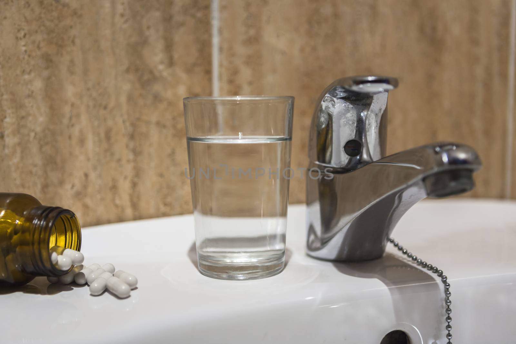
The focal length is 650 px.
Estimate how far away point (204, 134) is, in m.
0.43
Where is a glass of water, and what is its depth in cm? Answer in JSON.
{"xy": [239, 182], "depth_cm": 43.0}
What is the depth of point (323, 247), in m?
0.47
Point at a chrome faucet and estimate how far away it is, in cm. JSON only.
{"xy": [368, 173], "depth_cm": 42.2}
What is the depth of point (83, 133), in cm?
53.3
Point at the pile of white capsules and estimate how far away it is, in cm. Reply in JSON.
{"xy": [92, 274], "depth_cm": 42.8}
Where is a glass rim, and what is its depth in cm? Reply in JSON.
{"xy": [240, 97], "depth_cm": 42.5}
